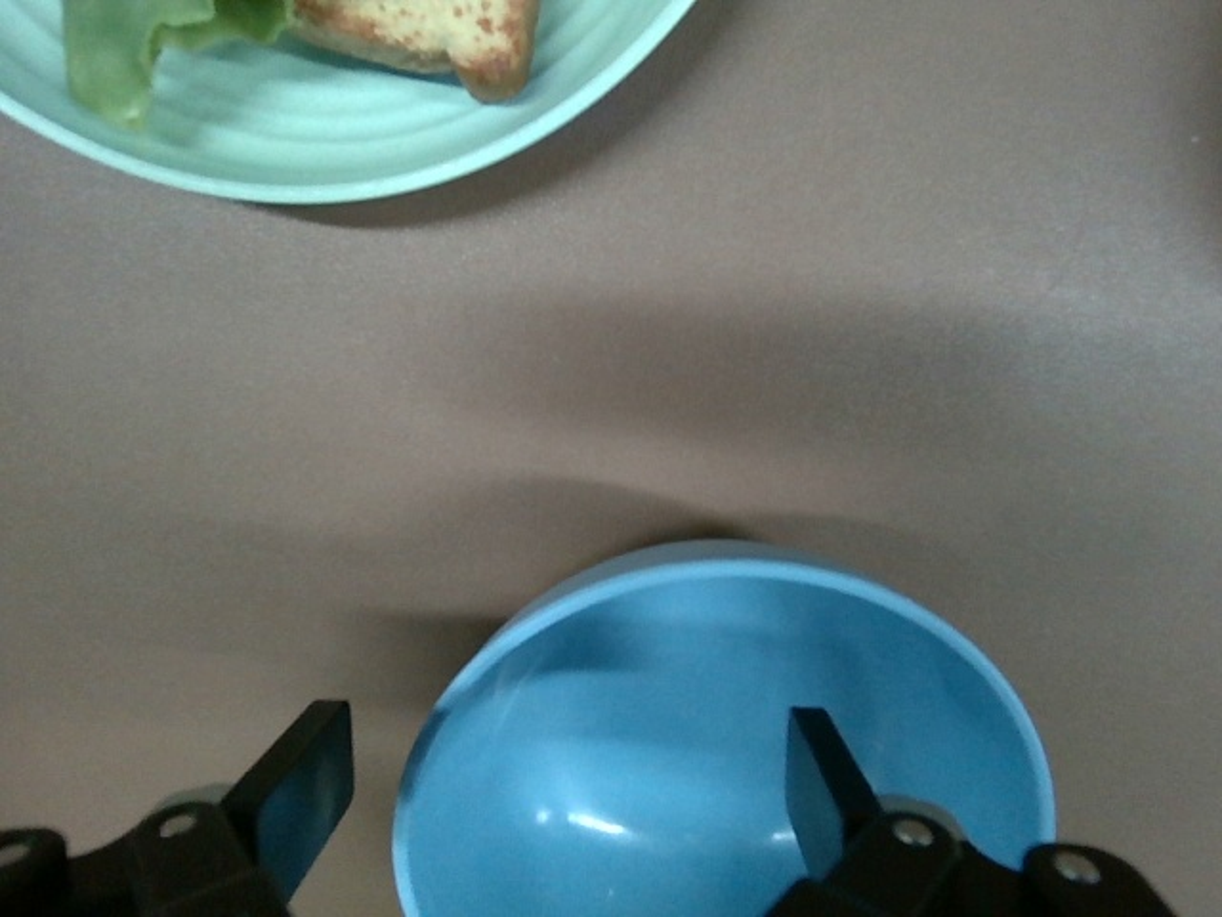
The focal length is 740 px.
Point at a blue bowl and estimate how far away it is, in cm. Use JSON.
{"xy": [596, 772], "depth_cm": 19.9}
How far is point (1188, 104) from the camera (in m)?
0.164
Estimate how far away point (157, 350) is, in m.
0.179
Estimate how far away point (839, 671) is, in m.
0.189
